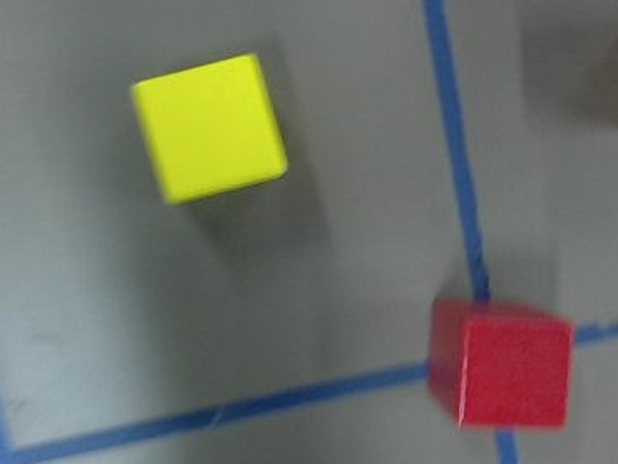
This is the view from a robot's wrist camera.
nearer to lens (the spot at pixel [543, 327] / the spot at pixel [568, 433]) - The spot at pixel [543, 327]
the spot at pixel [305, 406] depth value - 0.376 meters
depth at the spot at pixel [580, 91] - 0.378 meters
